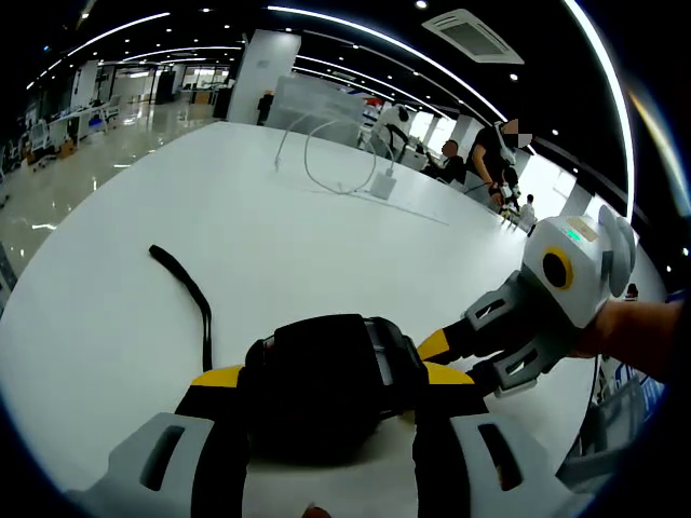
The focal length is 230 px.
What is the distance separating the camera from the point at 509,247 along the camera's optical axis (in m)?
0.700

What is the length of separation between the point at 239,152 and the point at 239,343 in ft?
1.634

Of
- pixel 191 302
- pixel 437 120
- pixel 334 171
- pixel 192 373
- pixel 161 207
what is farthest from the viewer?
pixel 437 120

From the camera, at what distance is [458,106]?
4.639 meters

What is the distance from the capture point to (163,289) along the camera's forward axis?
15.7 cm

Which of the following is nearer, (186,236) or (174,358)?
(174,358)

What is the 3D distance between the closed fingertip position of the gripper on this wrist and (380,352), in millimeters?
38

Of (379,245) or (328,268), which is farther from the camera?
(379,245)

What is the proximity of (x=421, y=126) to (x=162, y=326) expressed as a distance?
710.0 cm

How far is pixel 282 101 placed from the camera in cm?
86.8

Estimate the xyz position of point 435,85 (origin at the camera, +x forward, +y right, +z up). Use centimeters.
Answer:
(388.4, 228.9, 420.8)

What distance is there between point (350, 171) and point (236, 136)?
0.395m

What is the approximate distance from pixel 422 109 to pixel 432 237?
22.585 feet

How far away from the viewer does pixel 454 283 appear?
327 millimetres

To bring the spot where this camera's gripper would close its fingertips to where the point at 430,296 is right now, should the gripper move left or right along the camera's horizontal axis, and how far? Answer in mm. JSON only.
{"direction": "right", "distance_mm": 115}

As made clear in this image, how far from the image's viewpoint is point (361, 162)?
0.765m

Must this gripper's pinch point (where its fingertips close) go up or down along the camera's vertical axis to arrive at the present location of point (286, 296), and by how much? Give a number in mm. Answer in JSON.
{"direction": "up", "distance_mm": 27}

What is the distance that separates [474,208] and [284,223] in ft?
3.378

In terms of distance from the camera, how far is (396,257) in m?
0.325

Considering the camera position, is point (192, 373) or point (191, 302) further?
point (191, 302)

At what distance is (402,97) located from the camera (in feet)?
16.662

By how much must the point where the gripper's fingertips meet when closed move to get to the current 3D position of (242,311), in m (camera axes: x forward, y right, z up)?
(0.061, -0.085, 0.017)

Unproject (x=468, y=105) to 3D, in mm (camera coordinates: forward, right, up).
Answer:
(3925, 3122, 3817)

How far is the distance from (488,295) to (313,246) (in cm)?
20.2

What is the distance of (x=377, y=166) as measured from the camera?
2.653ft

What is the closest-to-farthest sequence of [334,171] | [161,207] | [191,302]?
1. [191,302]
2. [161,207]
3. [334,171]

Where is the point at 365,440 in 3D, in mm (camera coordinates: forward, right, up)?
(126, 18, -128)
